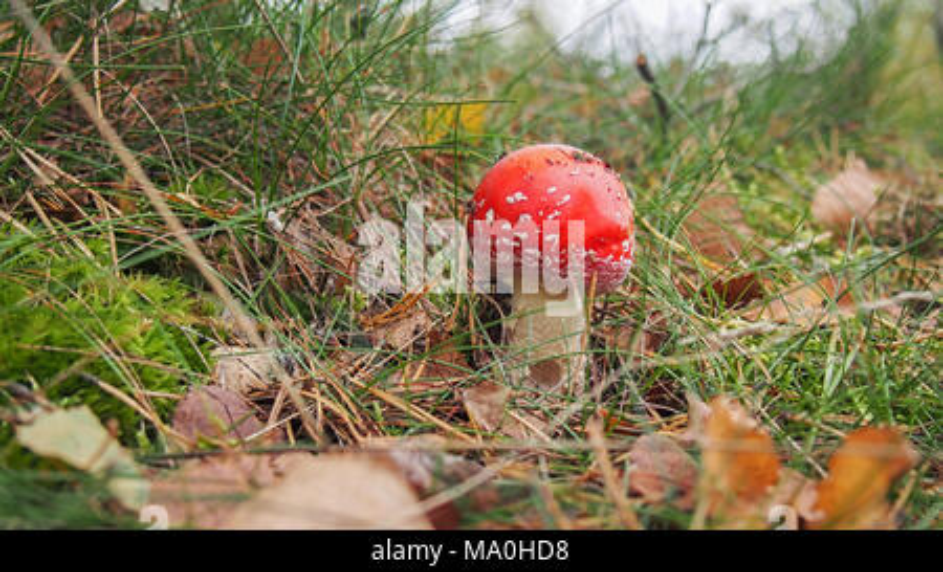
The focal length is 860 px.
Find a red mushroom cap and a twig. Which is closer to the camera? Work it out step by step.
Red mushroom cap: pixel (562, 202), depth ≈ 34.9 cm
Twig: pixel (654, 91), depth ≈ 54.1 cm
Compare the depths: 34.9 < 54.1
Closer to the camera: red mushroom cap
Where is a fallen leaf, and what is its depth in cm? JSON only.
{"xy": [334, 497], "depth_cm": 24.7}
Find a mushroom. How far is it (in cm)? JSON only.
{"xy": [550, 252], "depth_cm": 35.5}
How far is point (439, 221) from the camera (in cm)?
43.9
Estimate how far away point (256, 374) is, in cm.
34.1
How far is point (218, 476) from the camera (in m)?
0.266
